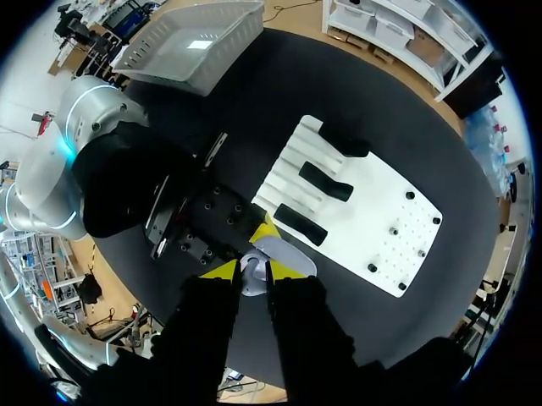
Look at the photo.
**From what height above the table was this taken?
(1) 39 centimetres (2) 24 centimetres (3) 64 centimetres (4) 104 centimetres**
(2)

